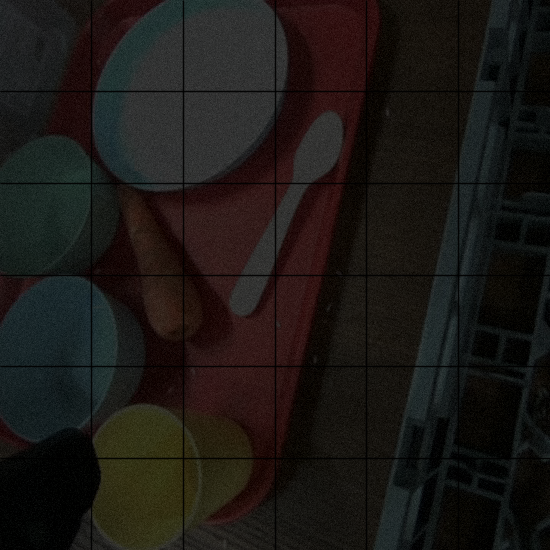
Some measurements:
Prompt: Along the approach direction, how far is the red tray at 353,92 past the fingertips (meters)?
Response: around 0.310 metres

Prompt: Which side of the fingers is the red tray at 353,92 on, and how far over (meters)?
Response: right 0.018 metres

